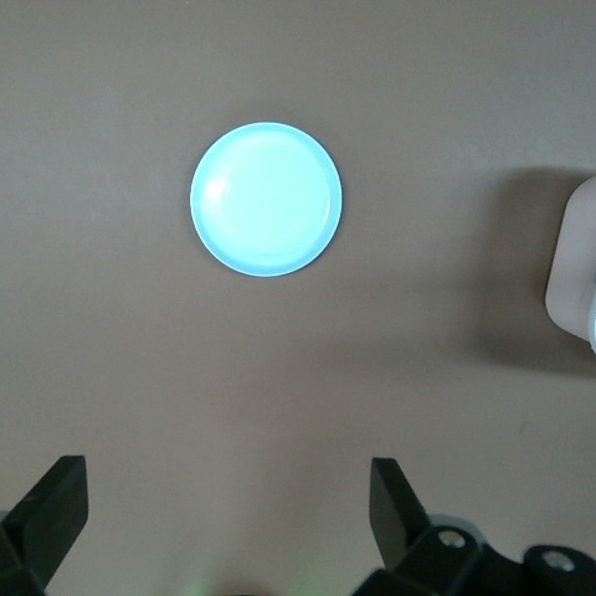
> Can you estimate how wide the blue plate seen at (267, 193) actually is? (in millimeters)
184 millimeters.
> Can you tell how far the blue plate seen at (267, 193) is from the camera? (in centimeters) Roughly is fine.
59 centimeters.
